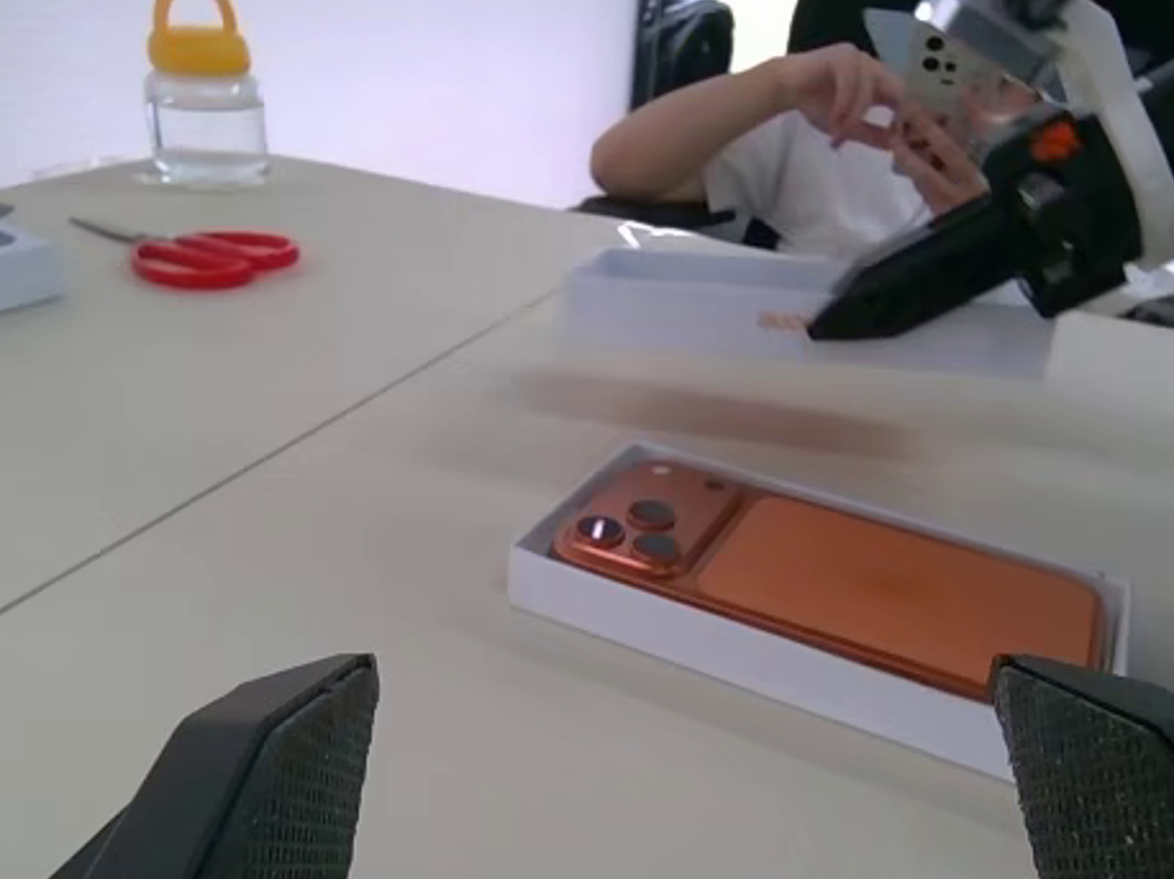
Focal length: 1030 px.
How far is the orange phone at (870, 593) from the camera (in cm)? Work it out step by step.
Actual size: about 16.2 cm
Opposite edges: (573, 510), (1104, 659)
Size in pixels = sqrt((1104 - 573)^2 + (659 - 510)^2) = 552 px
Distance = focal length * actual size / size in pixels = 1030 * 16.2 / 552 = 30.2 cm
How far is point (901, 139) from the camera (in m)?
0.795
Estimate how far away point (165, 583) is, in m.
0.314
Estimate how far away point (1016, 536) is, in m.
0.381
